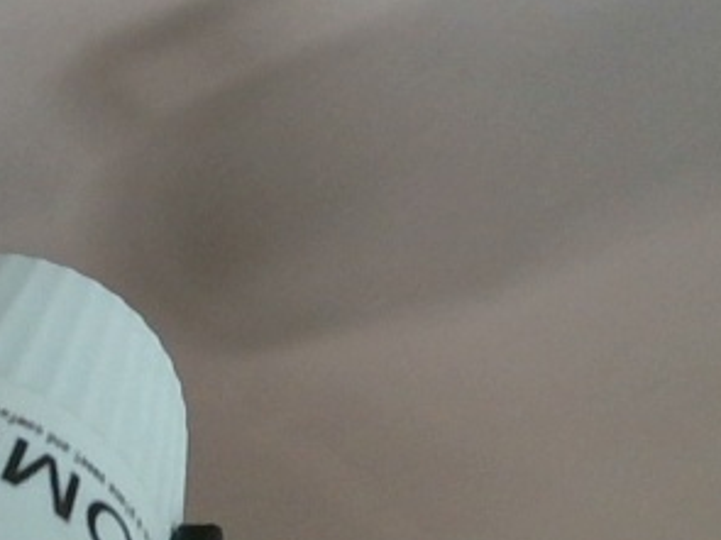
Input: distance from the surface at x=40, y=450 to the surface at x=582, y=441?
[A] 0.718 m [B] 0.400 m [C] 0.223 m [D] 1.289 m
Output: C
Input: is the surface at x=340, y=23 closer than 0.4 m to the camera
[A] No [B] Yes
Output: B
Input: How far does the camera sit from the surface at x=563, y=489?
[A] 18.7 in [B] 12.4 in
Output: B
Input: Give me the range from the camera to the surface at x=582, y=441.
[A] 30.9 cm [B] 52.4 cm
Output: A
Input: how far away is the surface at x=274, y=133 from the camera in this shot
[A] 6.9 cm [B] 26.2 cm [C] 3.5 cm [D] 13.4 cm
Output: B
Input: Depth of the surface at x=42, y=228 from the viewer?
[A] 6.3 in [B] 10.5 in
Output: B
